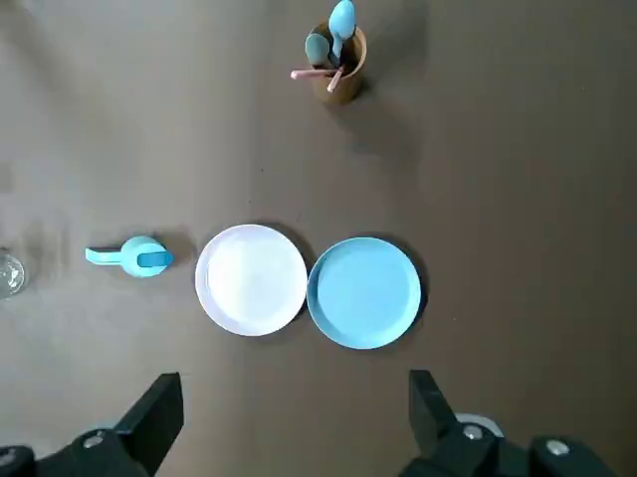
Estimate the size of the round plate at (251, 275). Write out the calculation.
Actual size ≈ 18.2 cm
Edge pixels: (195, 280), (306, 280)
Size in pixels = 306 − 195 = 111 px
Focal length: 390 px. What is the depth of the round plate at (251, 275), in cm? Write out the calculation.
Depth = focal length × actual size / size in pixels = 390 × 18.2 / 111 = 63.9 cm
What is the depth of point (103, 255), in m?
0.596
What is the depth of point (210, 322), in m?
0.654
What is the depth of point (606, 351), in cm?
63.2
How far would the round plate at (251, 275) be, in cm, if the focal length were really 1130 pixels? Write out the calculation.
Depth = focal length × actual size / size in pixels = 1130 × 18.2 / 111 = 185.3 cm
